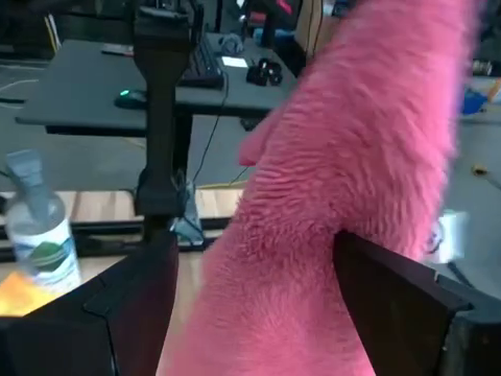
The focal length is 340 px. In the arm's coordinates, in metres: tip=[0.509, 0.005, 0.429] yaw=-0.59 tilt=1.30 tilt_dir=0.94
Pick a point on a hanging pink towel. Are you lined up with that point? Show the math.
Hanging pink towel: pixel (327, 179)
Going straight down, the gripper lands at: (253, 271)
Offset right in the image ≈ 0.020 m
Offset up in the image ≈ 0.016 m
Image right, in the arm's axes = (cos(yaw), sin(yaw)) = (cos(-0.59), sin(-0.59)) = (0.831, -0.556)
Image up, in the arm's axes = (-sin(yaw), cos(yaw)) = (0.556, 0.831)
Move = offset right · image right + offset up · image up = 0.020 · (0.831, -0.556) + 0.016 · (0.556, 0.831) = (0.026, 0.002) m
Goal = tip + move = (0.509, 0.005) + (0.026, 0.002) = (0.535, 0.007) m
Length of the move = √(0.026² + 0.002²) = 0.026 m
Lined up (within 0.02 m)? 0.026 ≥ 0.02, so no
